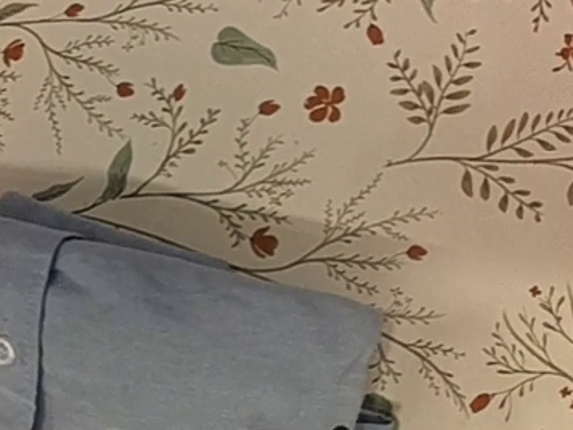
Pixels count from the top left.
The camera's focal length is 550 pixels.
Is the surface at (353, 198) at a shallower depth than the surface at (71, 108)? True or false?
true
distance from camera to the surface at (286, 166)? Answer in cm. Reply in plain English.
Roughly 21.6 cm.
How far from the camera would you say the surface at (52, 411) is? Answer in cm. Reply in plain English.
The depth is 18.5 cm.
